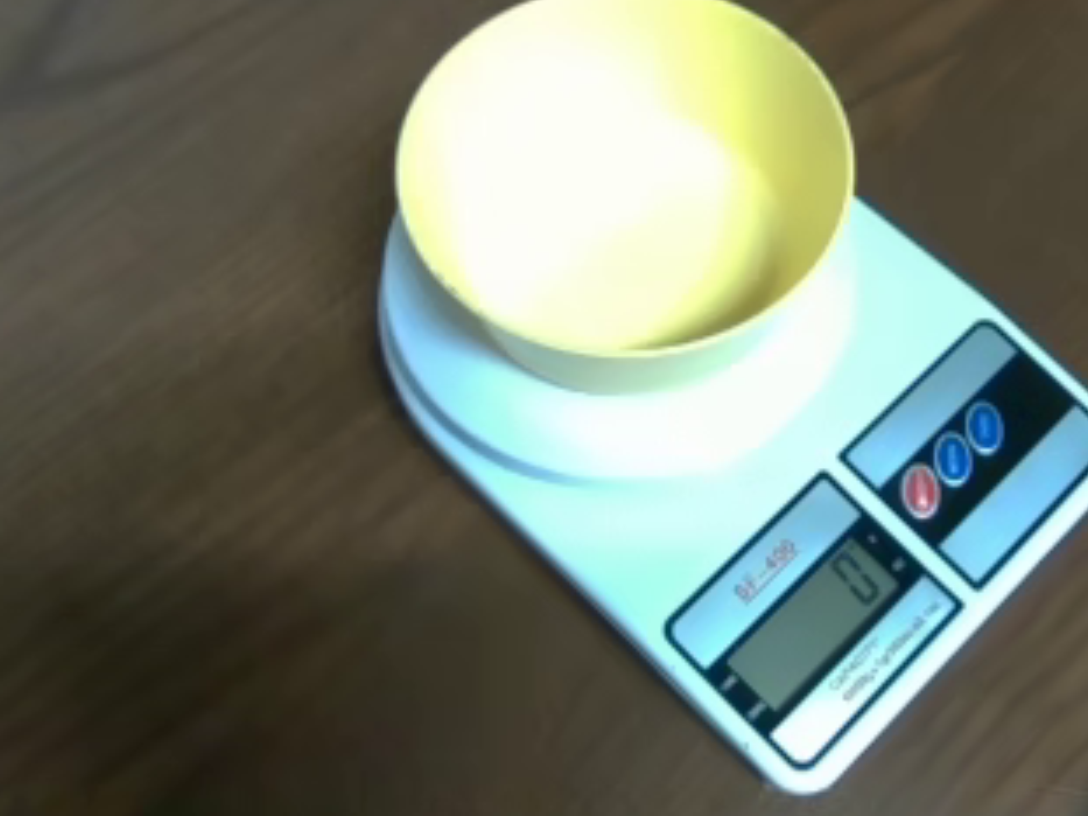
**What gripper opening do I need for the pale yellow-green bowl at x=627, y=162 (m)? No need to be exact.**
0.11 m

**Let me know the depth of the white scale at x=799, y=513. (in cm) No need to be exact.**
32 cm

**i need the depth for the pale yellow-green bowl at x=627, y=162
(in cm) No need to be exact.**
33 cm

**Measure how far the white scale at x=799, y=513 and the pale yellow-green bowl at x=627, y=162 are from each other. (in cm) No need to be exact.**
11 cm

